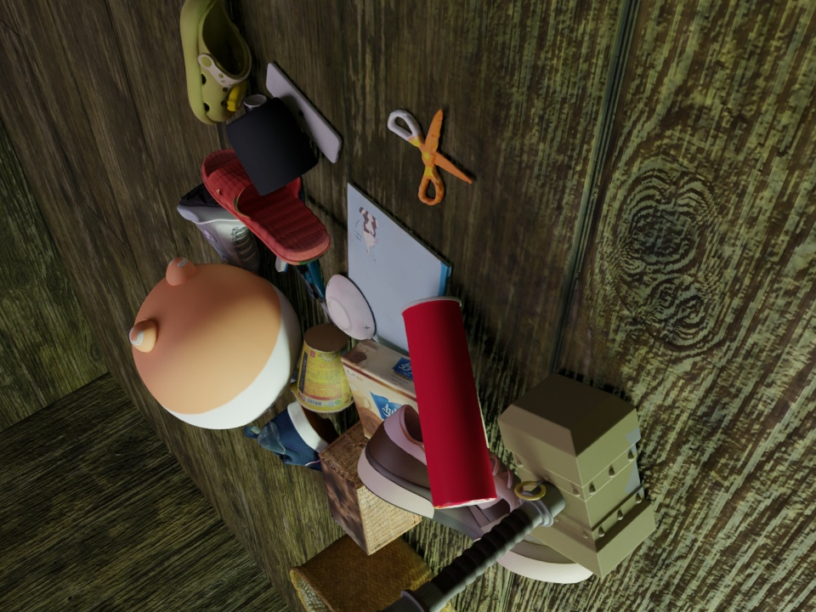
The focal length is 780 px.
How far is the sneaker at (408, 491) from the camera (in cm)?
90.0
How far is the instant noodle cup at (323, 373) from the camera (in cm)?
120.8
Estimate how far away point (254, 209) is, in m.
1.017
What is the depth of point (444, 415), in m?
0.814
